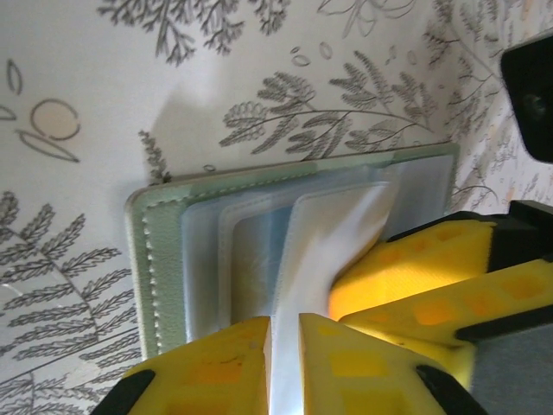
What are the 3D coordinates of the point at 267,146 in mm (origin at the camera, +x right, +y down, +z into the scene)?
(-3, -17, 94)

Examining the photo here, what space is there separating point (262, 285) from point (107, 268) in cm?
4.6

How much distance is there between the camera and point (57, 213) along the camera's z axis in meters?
0.07

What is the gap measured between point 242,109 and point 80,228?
46mm

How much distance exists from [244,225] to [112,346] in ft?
0.14

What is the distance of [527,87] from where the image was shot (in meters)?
0.11

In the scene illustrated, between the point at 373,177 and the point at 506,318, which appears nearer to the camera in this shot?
the point at 506,318

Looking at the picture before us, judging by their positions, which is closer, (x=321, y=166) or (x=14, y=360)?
(x=14, y=360)

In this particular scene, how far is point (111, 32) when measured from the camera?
0.06 meters

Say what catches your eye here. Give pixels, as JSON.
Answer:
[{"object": "glossy clear plastic sleeve", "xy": [337, 229]}]

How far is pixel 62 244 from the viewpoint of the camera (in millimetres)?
68

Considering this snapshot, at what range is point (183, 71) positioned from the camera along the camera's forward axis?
7.3 cm

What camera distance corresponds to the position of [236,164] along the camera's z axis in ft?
0.29

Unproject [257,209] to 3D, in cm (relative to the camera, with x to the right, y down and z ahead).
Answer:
(-0.6, 0.0, 9.6)

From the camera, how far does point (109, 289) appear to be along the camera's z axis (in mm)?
77

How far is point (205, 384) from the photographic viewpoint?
0.06 metres

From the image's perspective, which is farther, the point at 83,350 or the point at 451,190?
the point at 451,190

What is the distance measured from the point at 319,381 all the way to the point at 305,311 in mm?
60
